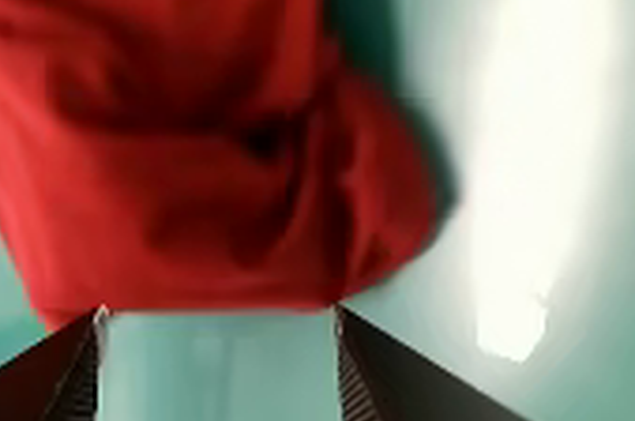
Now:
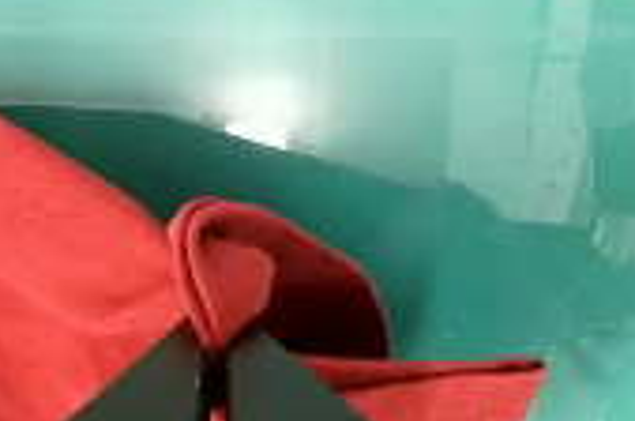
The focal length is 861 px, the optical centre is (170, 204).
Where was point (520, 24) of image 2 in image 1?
out of view
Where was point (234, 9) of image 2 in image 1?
out of view
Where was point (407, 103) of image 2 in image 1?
out of view
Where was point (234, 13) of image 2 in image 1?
out of view
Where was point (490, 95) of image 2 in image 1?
out of view
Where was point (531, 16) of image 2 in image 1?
out of view
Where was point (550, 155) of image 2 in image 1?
out of view
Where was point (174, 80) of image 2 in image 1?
out of view
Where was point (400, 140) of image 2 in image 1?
out of view
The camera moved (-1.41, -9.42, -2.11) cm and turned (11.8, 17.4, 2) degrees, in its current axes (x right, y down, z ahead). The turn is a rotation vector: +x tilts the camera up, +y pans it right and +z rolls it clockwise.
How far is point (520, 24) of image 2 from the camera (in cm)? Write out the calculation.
In image 1: out of view, so can't triangulate
Estimated depth ~ 25.6 cm
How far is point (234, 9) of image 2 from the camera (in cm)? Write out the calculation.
In image 1: out of view, so can't triangulate
Estimated depth ~ 28.8 cm
